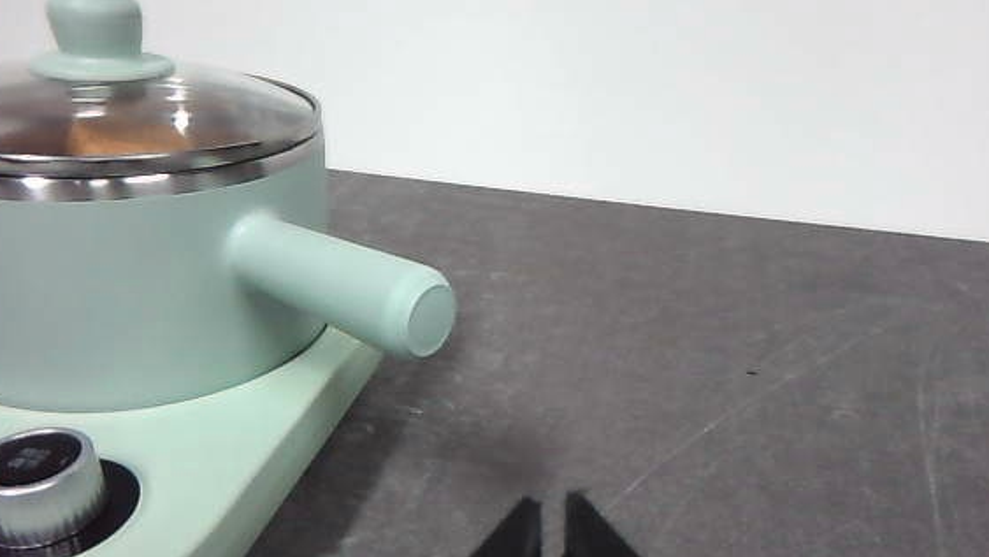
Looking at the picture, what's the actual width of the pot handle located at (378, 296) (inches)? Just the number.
1.1
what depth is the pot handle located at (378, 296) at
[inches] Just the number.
9.8
